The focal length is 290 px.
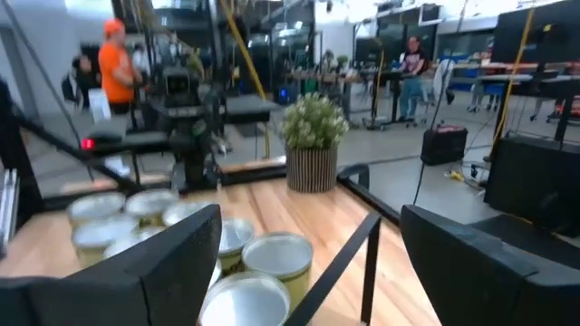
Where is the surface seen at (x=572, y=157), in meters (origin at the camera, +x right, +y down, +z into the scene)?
(1.789, -0.045, 1.832)

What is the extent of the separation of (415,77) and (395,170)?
1.94 m

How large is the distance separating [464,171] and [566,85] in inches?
44.92

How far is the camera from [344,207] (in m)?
0.67

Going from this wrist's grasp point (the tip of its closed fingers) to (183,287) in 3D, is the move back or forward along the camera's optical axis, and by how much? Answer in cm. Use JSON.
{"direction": "back", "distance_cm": 3.3}

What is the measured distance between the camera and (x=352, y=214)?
637 mm

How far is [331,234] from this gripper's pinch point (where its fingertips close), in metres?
0.48

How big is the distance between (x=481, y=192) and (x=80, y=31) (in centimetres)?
517.3

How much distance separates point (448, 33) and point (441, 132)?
2070 millimetres

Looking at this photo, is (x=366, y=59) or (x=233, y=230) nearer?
(x=233, y=230)

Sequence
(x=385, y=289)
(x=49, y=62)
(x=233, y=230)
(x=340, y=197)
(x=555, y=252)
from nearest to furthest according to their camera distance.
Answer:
(x=233, y=230), (x=385, y=289), (x=340, y=197), (x=555, y=252), (x=49, y=62)

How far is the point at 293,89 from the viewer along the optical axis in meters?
4.42

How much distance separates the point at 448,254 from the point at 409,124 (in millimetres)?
4902

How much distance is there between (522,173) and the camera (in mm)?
2081

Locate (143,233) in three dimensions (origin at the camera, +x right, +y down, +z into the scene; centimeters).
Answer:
(-16.1, 7.7, 32.6)

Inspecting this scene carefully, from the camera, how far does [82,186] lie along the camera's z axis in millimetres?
746

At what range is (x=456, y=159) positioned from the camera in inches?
128.95

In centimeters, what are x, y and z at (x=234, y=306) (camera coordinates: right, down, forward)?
(-4.4, 11.5, 23.7)

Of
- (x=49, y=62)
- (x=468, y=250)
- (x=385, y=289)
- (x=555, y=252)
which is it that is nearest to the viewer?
(x=468, y=250)

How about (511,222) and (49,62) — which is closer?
(511,222)

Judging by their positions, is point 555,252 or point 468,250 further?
point 555,252

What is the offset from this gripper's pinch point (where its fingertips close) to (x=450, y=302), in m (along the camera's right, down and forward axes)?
(0.034, 0.020, -0.029)

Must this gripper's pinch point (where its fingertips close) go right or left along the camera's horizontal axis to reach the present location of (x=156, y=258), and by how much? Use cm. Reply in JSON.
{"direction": "left", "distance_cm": 4.0}

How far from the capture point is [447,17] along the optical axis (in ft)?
13.83

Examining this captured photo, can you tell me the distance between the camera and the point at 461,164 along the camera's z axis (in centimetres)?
322.9

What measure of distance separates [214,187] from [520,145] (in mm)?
2267

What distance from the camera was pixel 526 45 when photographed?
7.388 ft
